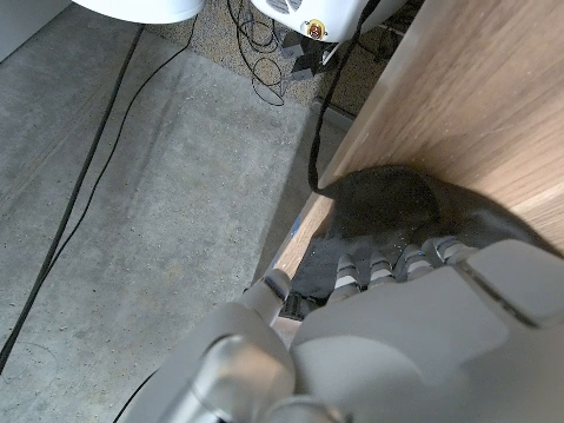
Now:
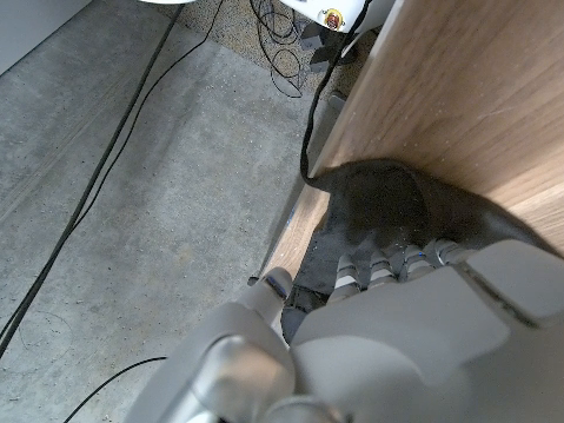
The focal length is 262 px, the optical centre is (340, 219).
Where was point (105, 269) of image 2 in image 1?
[89, 291]
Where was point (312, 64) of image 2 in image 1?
[294, 72]
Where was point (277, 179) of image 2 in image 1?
[264, 188]
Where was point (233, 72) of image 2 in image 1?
[214, 82]
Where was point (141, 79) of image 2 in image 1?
[118, 92]
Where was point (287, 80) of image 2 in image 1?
[269, 88]
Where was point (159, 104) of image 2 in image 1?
[138, 117]
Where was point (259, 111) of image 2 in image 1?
[242, 120]
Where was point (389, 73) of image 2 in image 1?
[402, 100]
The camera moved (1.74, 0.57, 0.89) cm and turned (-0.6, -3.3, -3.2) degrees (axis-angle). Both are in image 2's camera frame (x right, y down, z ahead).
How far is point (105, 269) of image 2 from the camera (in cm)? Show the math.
Match in image 1: (89, 291)
Lens distortion: small
Without the rotation = (89, 291) rotated by (0.6, 3.3, 3.2) degrees = (114, 272)
Shift in x = 114 - 105 = 9 px, too small to triangulate
Estimated depth ≈ 68.3 cm
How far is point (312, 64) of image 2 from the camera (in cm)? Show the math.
Match in image 1: (294, 72)
Lens distortion: small, but non-square pixels can throw off triangulation
Estimated depth ≈ 95.6 cm
